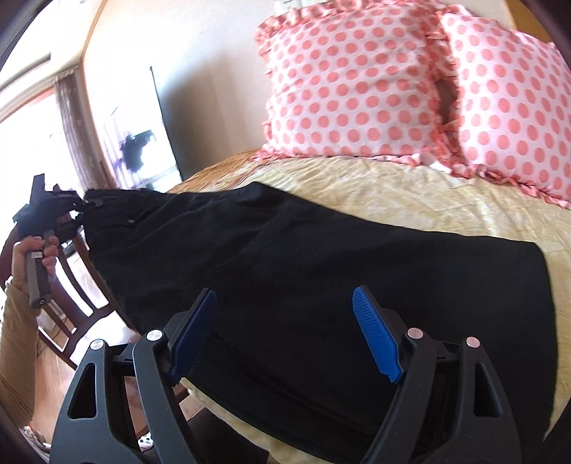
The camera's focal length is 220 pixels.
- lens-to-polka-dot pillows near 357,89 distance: 37.6 centimeters
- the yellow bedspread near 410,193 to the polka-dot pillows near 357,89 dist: 26.2 centimeters
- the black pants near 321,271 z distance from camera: 18.9 centimeters
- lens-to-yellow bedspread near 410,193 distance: 28.2 centimeters
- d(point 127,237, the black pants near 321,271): 31.6 centimeters
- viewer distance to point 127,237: 29.9 centimeters
